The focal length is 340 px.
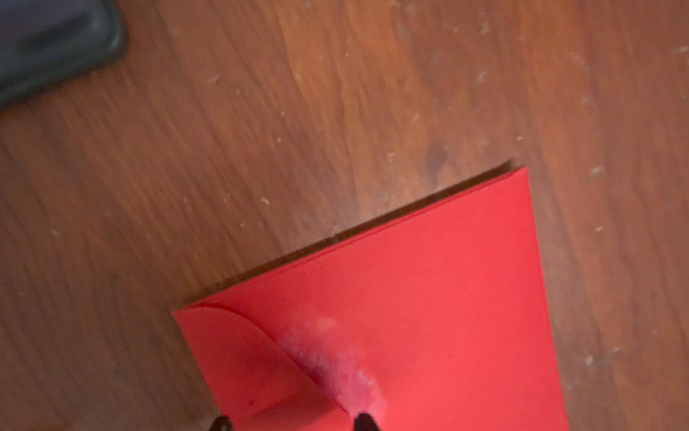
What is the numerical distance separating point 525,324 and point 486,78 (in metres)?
0.075

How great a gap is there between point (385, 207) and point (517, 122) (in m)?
0.047

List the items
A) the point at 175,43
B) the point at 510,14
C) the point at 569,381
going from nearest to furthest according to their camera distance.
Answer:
1. the point at 175,43
2. the point at 510,14
3. the point at 569,381

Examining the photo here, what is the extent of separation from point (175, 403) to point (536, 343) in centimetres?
11.9

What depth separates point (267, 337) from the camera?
0.317ft

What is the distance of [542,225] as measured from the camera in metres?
0.122

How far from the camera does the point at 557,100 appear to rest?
0.116 meters

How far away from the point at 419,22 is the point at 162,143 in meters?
0.077

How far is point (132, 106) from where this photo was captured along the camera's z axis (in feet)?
0.281

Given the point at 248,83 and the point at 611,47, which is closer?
the point at 248,83

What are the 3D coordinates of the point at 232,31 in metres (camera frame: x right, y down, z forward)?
(-0.030, -0.046, 0.091)

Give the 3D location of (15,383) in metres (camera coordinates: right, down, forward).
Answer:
(-0.095, 0.045, 0.085)

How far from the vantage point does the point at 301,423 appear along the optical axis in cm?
10.0

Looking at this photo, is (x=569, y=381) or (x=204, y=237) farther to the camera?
(x=569, y=381)

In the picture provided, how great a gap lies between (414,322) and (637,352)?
0.300 ft

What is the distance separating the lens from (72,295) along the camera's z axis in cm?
8.6

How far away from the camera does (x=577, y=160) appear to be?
0.399 ft

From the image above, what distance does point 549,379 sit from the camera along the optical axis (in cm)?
13.0

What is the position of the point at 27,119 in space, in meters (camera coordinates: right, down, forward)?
(-0.082, -0.023, 0.079)

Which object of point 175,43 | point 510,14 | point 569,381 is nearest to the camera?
point 175,43

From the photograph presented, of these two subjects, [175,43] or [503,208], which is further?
[503,208]

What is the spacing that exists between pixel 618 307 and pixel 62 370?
184mm

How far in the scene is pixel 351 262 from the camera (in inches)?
4.06
